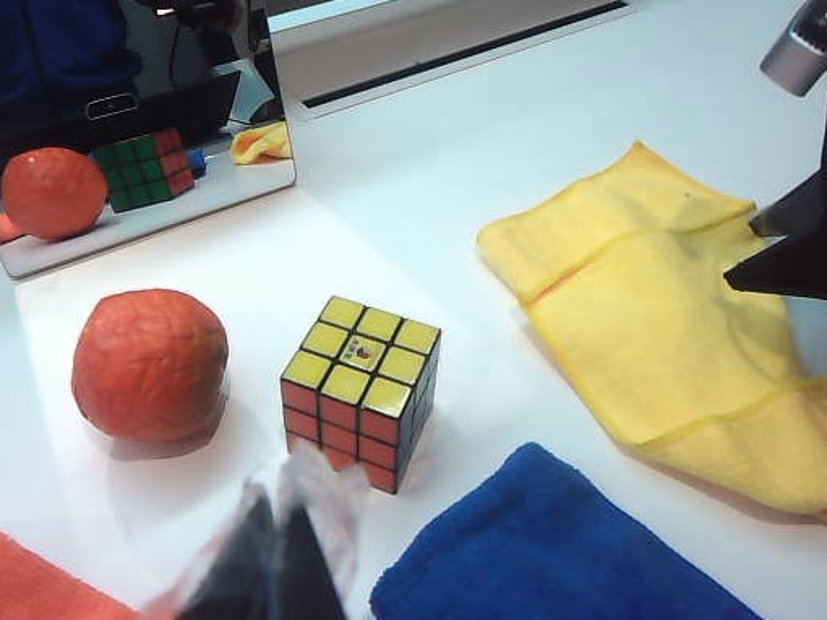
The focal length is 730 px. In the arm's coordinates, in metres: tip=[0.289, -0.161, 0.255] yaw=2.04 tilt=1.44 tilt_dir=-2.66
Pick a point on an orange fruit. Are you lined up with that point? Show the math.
Orange fruit: at (153, 364)
Going straight down, the gripper lands: below the picture
Gap right in the picture: about -0.084 m
Gap up in the picture: about 0.167 m
Picture right, in the arm's axes = (cos(yaw), sin(yaw)) = (cos(2.04), sin(2.04)) = (-0.452, 0.892)
Picture up, in the arm's axes = (-sin(yaw), cos(yaw)) = (-0.892, -0.452)
Move = gap right * picture right + gap up * picture up = -0.084 * (-0.452, 0.892) + 0.167 * (-0.892, -0.452) = (-0.111, -0.150) m
Target = tip + move = (0.289, -0.161) + (-0.111, -0.150) = (0.178, -0.311) m
Length of the move = sqrt((-0.111)^2 + (-0.150)^2) = 0.187 m
Lined up (within 0.02 m)? 0.187 >= 0.02, so no
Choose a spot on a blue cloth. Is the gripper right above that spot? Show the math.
Blue cloth: at (576, 542)
Going straight down, the gripper lands: below the picture
Gap right in the picture: about 0.090 m
Gap up in the picture: about 0.115 m
Picture right, in the arm's axes = (cos(yaw), sin(yaw)) = (cos(2.04), sin(2.04)) = (-0.452, 0.892)
Picture up, in the arm's axes = (-sin(yaw), cos(yaw)) = (-0.892, -0.452)
Move = gap right * picture right + gap up * picture up = 0.090 * (-0.452, 0.892) + 0.115 * (-0.892, -0.452) = (-0.143, 0.028) m
Target = tip + move = (0.289, -0.161) + (-0.143, 0.028) = (0.146, -0.133) m
Length of the move = sqrt((-0.143)^2 + 0.028^2) = 0.146 m
Lined up (within 0.02 m)? 0.146 >= 0.02, so no
